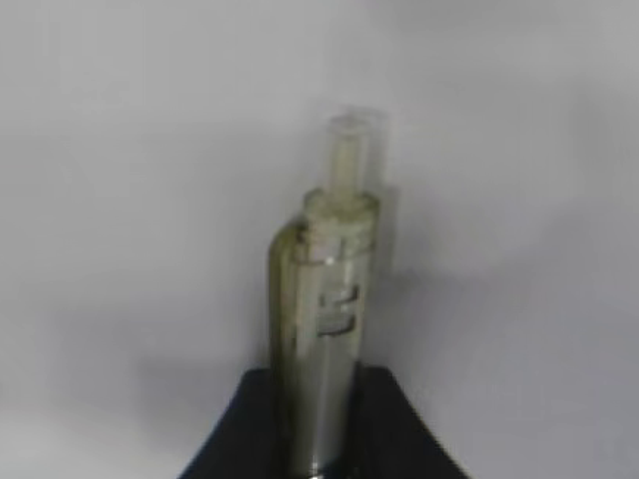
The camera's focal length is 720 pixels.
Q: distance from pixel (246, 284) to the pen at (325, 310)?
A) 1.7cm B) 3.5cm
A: A
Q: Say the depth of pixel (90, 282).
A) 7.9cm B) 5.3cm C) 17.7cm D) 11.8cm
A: D
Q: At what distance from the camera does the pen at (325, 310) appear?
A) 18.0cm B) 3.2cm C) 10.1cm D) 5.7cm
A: C
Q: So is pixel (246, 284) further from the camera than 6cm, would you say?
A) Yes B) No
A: A
